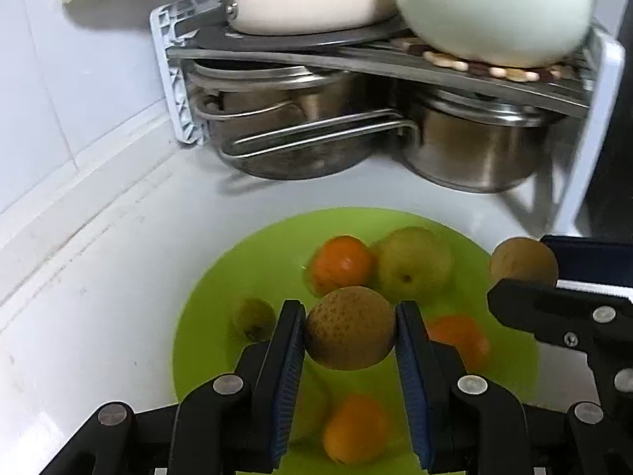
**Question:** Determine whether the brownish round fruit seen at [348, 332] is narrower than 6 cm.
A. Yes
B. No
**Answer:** A

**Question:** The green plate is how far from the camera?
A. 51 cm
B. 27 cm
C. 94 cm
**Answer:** B

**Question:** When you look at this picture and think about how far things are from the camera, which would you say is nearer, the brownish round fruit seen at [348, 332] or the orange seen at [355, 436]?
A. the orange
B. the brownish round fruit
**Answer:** B

